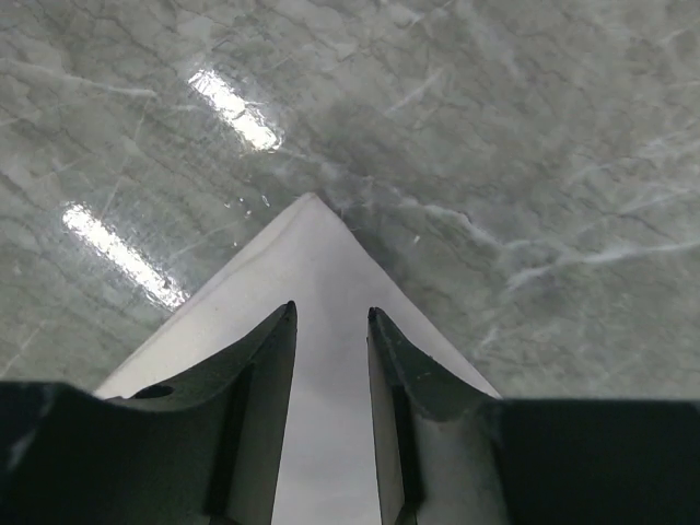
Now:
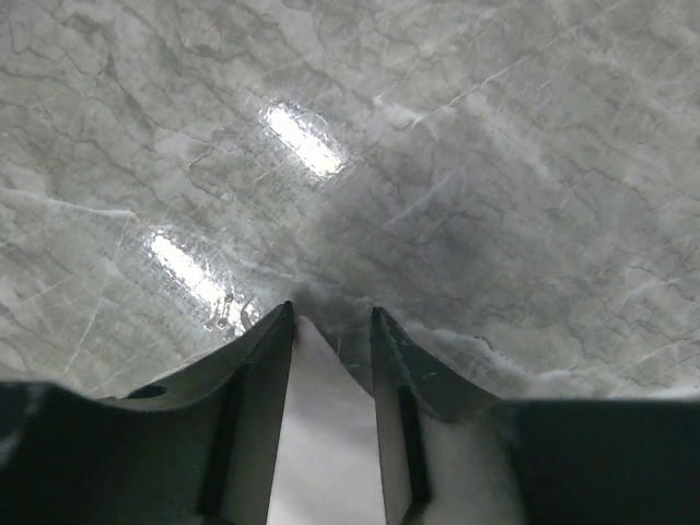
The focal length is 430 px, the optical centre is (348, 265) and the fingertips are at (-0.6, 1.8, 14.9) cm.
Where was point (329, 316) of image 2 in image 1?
[338, 193]
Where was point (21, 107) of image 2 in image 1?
out of view
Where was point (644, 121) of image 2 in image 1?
[590, 34]
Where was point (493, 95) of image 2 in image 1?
[477, 2]
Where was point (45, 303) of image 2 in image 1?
[61, 181]
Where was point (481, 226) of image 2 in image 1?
[465, 116]
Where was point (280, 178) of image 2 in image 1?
[296, 65]
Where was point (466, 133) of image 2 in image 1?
[455, 34]
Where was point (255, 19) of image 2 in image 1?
out of view
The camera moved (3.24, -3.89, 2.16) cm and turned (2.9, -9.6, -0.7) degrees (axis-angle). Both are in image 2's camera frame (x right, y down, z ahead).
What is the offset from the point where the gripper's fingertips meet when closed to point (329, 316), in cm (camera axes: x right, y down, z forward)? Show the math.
In image 1: (338, 193)
Lens distortion: small
Corrected for the turn = (338, 193) rotated by (-2.9, 9.6, 0.7) degrees = (411, 215)
Shift in y = 215 - 316 = -101 px
Pixels from centre = 215 - 265 = -50 px
Depth = (focal length × move down - pixels from centre × move ahead) / shift = (430 × (-3.89) - (-50) × 2.16) / (-101) = (-1672.7 - (-108)) / (-101) = -1564.7 / (-101) = 15.5 cm
Right of the camera = (x - centre x) × depth / focal length = (329 - 348) × 15.5 / 430 = -0.7 cm
Down from the camera = (y - centre y) × depth / focal length = (316 - 265) × 15.5 / 430 = 1.8 cm
From the fingertips = (right, down, depth) - fingertips = (-0.7, 1.8, 15.5) - (-0.6, 1.8, 14.9) = (-0.1, 0.0, 0.6) cm
Is that point where the fingertips would close? yes
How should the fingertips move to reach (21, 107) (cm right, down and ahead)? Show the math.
In image 1: out of view, so can't triangulate
Estimated depth ≈ 14.7 cm
Right of the camera ≈ -11.4 cm
Down from the camera ≈ -5.5 cm
From the fingertips = (right, down, depth) - fingertips = (-11.4, -5.5, 14.7) - (-0.6, 1.8, 14.9) = (-10.8, -7.3, -0.2) cm
Is that point where the fingertips would close? no
